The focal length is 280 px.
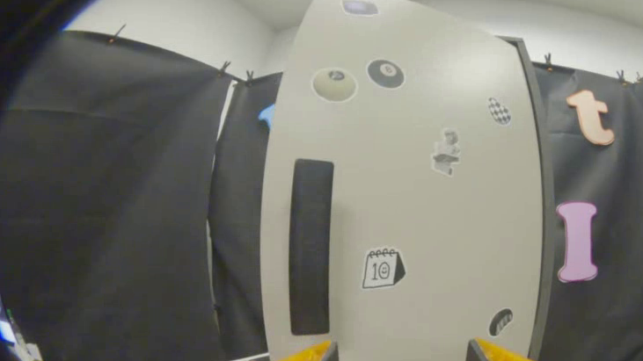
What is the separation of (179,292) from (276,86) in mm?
1038

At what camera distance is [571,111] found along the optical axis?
707mm

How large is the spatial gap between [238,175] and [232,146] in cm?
15.8

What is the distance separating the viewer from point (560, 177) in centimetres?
68.0

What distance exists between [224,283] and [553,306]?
1.20m

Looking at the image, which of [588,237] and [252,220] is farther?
[252,220]

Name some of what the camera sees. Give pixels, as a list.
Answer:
- shoe cabinet door [422, 212]
- long dark vertical handle [310, 246]

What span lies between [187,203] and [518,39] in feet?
3.77

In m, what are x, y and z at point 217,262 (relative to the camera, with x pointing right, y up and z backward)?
(-0.434, -0.344, -1.043)

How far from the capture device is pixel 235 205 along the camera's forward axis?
107.9 cm

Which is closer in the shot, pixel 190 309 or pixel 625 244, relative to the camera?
pixel 625 244

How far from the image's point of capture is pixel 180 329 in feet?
2.72

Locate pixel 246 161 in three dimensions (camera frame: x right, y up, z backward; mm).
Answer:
(-306, 99, -1126)

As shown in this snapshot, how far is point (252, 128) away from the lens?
117.3 centimetres

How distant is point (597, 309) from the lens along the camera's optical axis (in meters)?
0.48

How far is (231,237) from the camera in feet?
3.43

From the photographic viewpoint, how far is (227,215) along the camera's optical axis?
1075mm

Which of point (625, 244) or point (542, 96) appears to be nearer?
point (625, 244)
